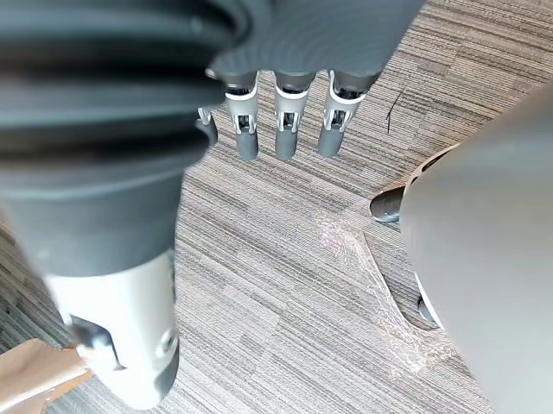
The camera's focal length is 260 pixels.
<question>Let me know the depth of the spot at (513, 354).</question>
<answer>101 mm.</answer>
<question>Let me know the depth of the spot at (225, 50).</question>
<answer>61 mm.</answer>
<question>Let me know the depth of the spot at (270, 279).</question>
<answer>608 mm.</answer>
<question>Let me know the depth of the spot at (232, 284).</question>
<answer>635 mm.</answer>
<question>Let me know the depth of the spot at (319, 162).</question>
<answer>592 mm.</answer>
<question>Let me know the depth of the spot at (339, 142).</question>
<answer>156 mm.</answer>
